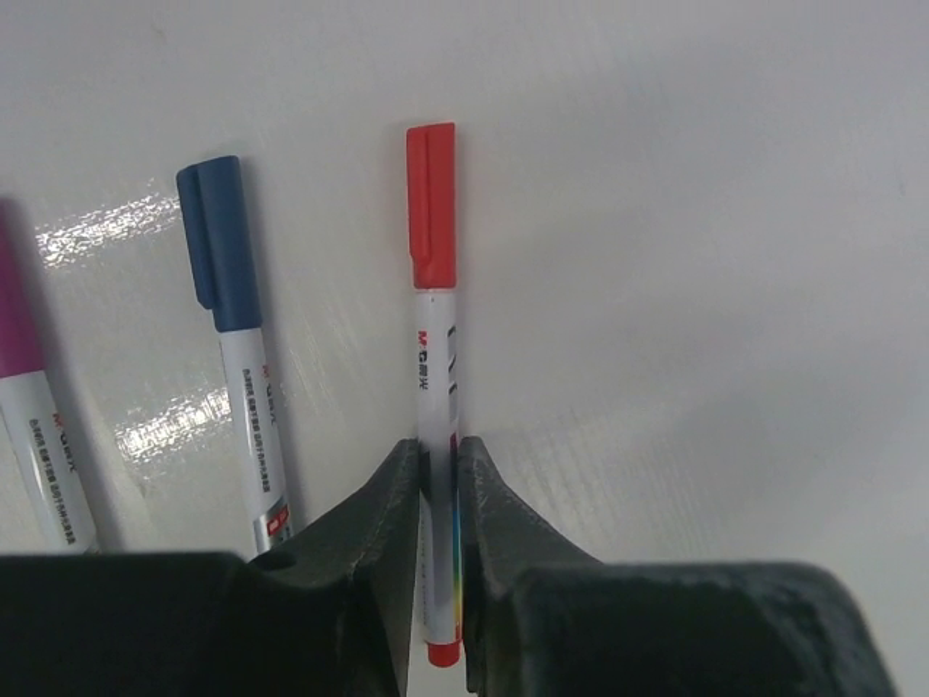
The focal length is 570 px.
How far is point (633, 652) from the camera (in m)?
0.03
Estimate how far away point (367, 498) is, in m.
0.10
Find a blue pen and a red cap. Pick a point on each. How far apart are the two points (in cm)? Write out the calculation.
Blue pen: pixel (208, 185), depth ≈ 12.8 cm
Red cap: pixel (430, 144), depth ≈ 13.6 cm
Offset across the image ≈ 5.2 cm
Depth offset = 13.6 - 12.8 = 0.8 cm
Straight-line distance = sqrt(offset across the image^2 + depth offset^2) = sqrt(5.2^2 + 0.8^2) = 5.3 cm
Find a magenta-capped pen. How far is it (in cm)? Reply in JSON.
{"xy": [26, 402], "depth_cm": 12.9}
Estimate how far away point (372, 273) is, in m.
0.14
